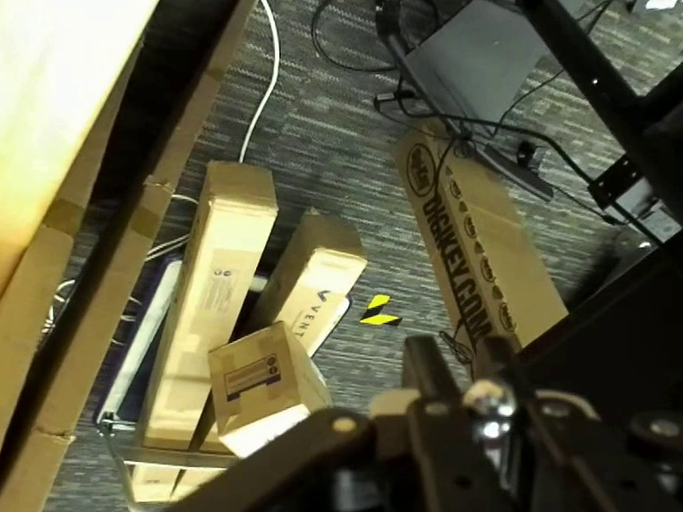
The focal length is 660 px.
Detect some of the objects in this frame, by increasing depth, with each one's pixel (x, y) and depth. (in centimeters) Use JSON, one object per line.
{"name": "small cardboard box", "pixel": [491, 277], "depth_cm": 132.6}
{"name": "small cardboard box", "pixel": [237, 209], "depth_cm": 146.6}
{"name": "small cardboard box", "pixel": [324, 257], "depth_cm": 164.9}
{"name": "small cardboard box", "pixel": [264, 383], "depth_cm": 166.7}

